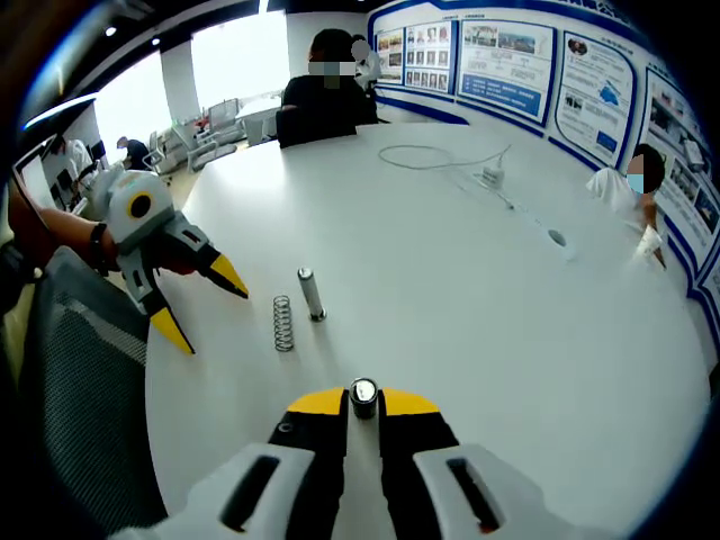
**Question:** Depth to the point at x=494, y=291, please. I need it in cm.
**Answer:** The depth is 22.5 cm.

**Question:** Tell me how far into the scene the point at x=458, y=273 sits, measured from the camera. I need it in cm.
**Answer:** About 24.3 cm from the camera.

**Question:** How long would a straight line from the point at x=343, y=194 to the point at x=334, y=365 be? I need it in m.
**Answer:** Roughly 0.268 m.

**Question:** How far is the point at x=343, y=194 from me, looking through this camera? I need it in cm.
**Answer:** I'd estimate 35.6 cm.

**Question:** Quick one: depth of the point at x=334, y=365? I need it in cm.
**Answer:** The point at x=334, y=365 sits about 17.9 cm away.

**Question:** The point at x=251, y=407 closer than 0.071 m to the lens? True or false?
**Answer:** False.

